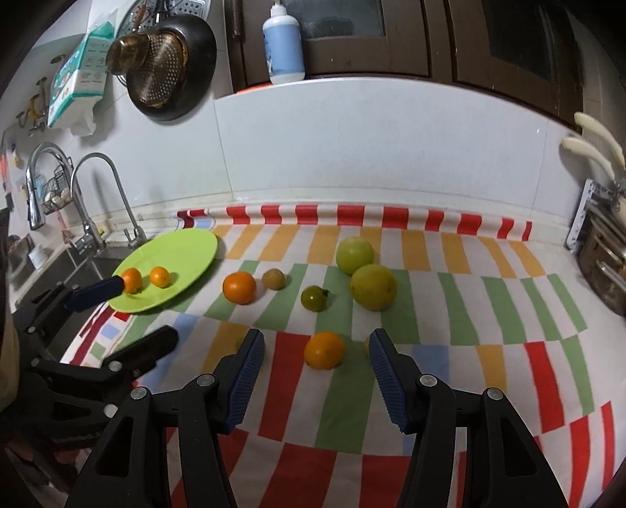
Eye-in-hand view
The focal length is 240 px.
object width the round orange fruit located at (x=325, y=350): 3.6 centimetres.
